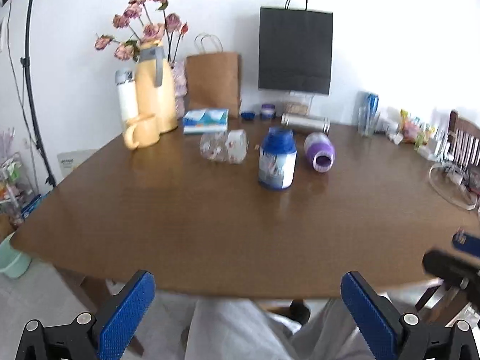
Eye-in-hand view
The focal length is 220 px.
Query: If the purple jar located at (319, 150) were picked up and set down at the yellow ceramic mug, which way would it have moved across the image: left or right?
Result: Left
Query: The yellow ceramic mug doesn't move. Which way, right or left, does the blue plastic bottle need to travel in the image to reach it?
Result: Left
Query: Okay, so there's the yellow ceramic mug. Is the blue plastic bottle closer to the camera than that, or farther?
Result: Closer
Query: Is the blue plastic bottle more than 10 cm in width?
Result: No
